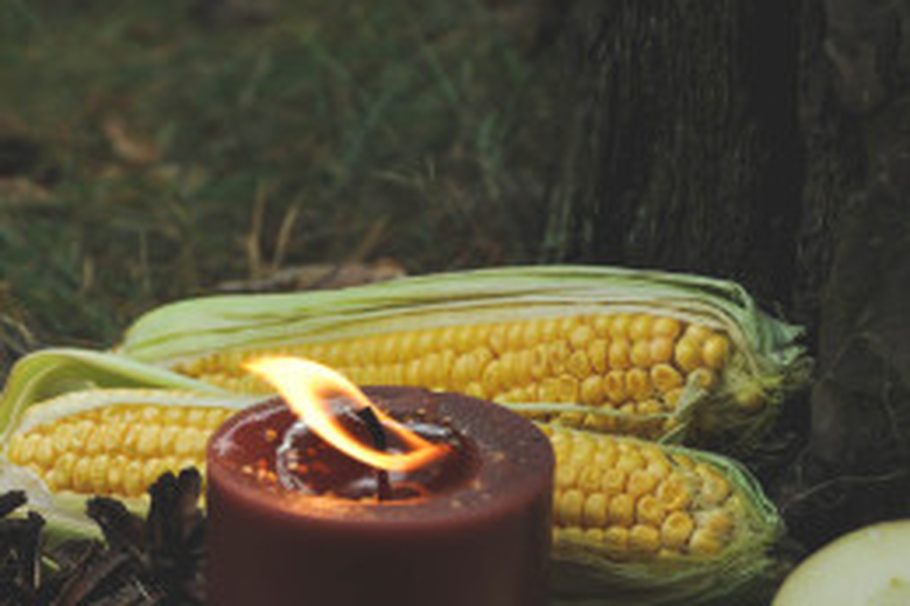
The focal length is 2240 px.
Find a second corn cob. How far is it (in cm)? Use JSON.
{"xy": [519, 345], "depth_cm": 56.3}
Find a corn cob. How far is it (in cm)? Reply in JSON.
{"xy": [596, 492], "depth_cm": 51.9}
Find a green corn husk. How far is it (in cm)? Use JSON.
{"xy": [572, 562], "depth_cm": 52.6}
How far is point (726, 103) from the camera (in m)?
0.551
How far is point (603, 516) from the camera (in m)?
0.519
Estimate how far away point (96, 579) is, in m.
0.502
